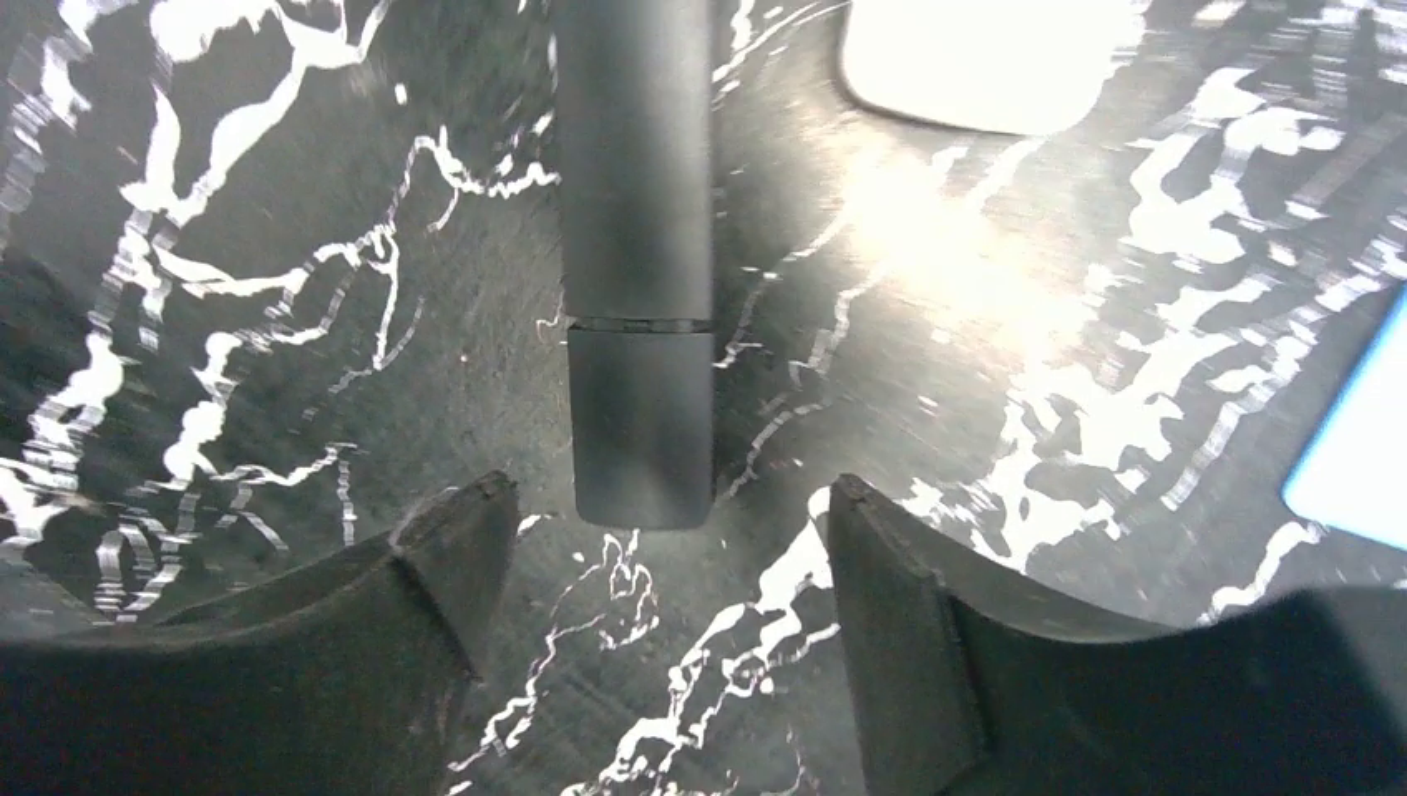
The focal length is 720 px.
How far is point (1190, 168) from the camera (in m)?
0.17
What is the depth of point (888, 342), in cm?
19.2
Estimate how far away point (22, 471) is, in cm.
22.8
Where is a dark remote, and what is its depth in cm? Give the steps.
Location: (639, 266)
Edge pixels: (563, 264), (712, 264)
Span in pixels = 712 − 563 = 149 px
True span ≈ 3.7 cm
Distance from the camera = focal length × true span ÷ span in pixels = 720 × 3.7 ÷ 149 = 17.9 cm
